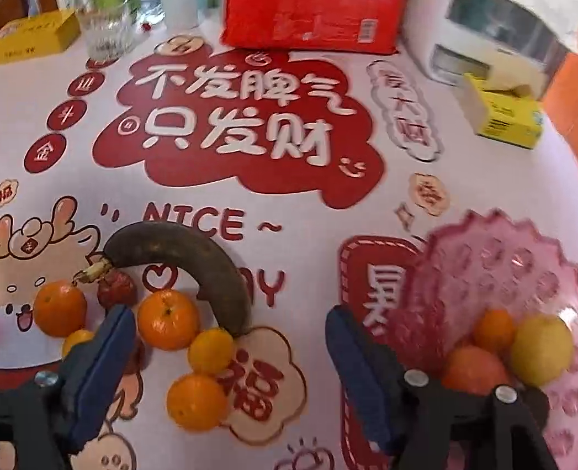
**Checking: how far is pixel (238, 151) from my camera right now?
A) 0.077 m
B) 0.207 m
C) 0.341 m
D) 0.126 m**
C

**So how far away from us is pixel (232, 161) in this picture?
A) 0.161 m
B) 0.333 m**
B

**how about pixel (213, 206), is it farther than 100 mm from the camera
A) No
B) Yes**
B

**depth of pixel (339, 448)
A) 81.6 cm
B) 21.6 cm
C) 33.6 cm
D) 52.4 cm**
B

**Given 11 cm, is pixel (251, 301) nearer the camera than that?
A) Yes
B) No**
B

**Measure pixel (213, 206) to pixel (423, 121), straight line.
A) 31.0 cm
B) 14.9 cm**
A

